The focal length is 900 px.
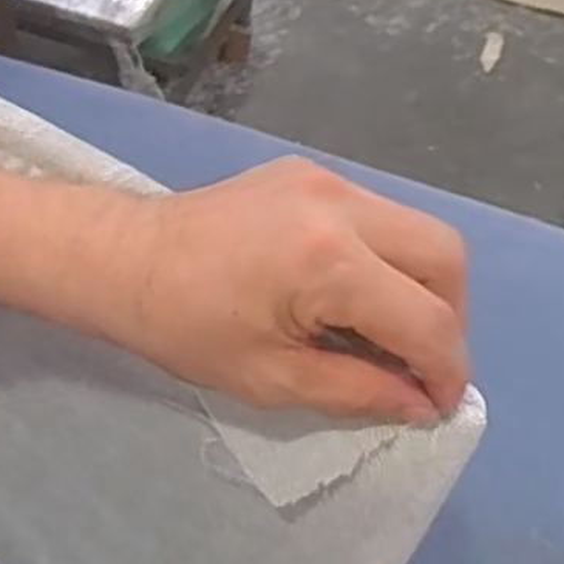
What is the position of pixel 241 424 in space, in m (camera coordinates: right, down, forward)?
(-0.017, 0.059, 0.366)

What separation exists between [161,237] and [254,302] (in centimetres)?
4.4

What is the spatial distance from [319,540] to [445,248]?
14.9 centimetres

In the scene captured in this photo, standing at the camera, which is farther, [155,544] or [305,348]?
[155,544]

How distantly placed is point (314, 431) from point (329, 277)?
0.089 meters

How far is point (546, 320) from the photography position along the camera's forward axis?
965 mm

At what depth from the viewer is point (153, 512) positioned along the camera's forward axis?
44.1 centimetres

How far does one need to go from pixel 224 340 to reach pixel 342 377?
1.84 inches

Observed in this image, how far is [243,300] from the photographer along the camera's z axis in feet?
0.964

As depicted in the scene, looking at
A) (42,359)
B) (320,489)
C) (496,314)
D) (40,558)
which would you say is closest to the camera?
(320,489)

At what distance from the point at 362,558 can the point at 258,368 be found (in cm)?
13.3

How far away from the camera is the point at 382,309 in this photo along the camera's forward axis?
294 mm

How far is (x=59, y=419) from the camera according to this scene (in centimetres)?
43.8

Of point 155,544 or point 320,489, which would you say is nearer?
point 320,489

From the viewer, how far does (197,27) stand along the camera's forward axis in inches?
104.01

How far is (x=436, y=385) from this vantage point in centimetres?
31.7

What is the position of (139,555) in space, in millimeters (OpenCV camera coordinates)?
(-76, 147, 472)

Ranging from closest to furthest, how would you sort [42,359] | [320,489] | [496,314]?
[320,489] < [42,359] < [496,314]

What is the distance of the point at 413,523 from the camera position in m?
0.373

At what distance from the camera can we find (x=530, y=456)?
837mm

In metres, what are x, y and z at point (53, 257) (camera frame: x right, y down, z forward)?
(-0.082, -0.009, 0.317)

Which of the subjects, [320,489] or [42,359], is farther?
[42,359]

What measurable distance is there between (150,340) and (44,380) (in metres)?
0.140
